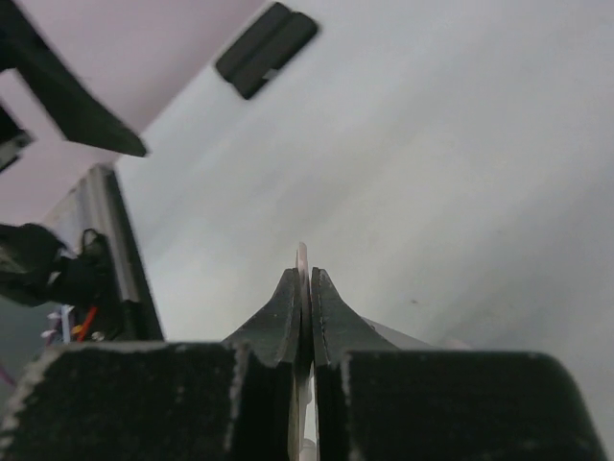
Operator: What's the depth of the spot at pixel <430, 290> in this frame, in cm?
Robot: 30.5 centimetres.
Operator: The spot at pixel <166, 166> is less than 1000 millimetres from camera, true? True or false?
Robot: True.
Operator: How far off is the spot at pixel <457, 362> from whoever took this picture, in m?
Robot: 0.033 metres.
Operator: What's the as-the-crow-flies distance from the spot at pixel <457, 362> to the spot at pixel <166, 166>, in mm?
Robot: 630 millimetres.
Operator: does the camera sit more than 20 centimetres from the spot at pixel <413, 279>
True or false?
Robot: True.
